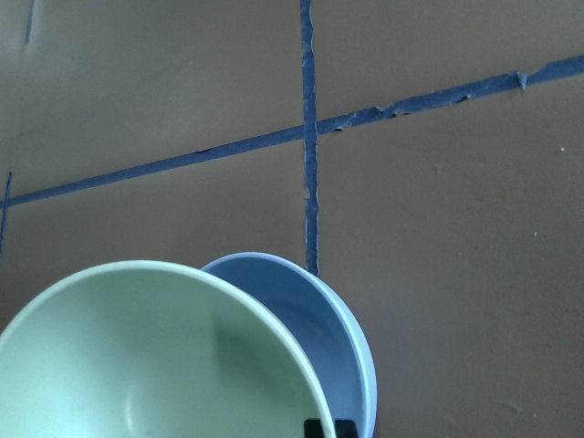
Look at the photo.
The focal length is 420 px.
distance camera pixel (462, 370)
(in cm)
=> 22
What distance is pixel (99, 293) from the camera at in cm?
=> 17
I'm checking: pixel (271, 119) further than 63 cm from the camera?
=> No
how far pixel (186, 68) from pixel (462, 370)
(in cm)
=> 31
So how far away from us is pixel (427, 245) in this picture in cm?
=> 24
